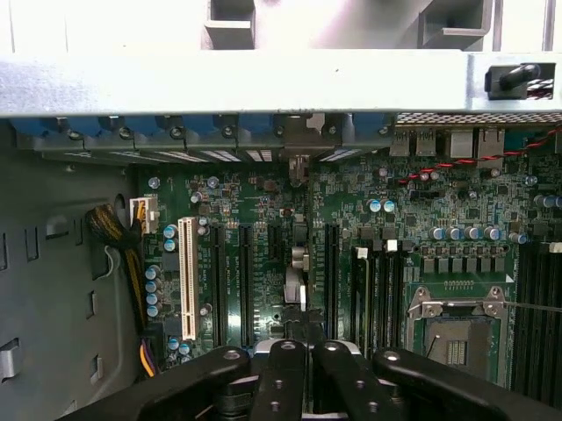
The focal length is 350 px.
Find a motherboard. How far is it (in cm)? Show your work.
Pixel: (397, 249)
Edge pixels: (144, 255), (555, 270)
Apparent size = √((555 - 144)² + (270 - 255)²) = 411 px
True size ≈ 30.0 cm
Depth = focal length × true size / apparent size = 350 × 30.0 / 411 = 25.5 cm
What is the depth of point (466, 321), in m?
0.255
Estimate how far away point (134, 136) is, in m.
0.136
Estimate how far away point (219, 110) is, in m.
0.096
